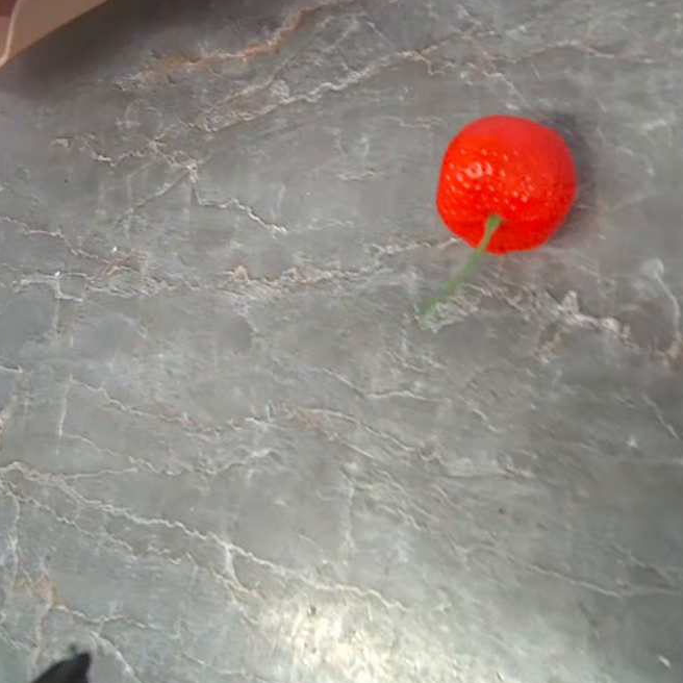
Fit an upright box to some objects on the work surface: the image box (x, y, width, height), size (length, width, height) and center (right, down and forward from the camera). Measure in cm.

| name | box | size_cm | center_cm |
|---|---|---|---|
| red strawberry | [425, 116, 152, 196] | [5.1, 3.3, 3.2] | [4.5, -3.7, 20.2] |

